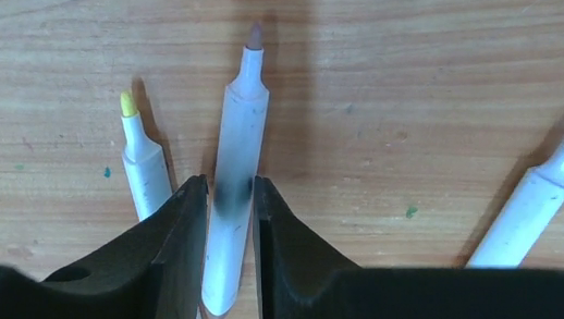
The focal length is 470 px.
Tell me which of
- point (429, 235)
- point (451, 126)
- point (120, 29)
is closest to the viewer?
point (120, 29)

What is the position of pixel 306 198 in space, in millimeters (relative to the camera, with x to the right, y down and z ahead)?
(8, 13, 161)

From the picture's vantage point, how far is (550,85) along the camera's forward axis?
142 mm

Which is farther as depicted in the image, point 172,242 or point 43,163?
point 43,163

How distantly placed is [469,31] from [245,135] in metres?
0.070

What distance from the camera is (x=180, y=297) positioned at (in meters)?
0.089

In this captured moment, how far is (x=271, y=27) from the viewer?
12.9cm

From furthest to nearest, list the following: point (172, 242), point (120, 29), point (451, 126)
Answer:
point (451, 126), point (120, 29), point (172, 242)

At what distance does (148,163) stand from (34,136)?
3.9 centimetres

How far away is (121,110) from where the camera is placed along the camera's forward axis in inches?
5.52

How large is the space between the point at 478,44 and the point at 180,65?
0.085 meters

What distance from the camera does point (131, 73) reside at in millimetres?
134

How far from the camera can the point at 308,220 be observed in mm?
166

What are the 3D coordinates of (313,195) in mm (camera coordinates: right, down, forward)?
(10, 12, 161)

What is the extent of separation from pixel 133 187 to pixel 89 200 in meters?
0.025

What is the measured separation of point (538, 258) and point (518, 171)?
42mm

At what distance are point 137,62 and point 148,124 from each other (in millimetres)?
21

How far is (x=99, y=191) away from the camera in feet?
0.512

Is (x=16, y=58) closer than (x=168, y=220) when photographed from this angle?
No

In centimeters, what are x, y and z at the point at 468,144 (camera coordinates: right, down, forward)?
(5.9, -0.5, 15.2)

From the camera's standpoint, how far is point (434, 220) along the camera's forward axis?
0.554 ft

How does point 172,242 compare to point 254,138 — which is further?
point 254,138

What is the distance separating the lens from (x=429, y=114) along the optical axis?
14.6 cm
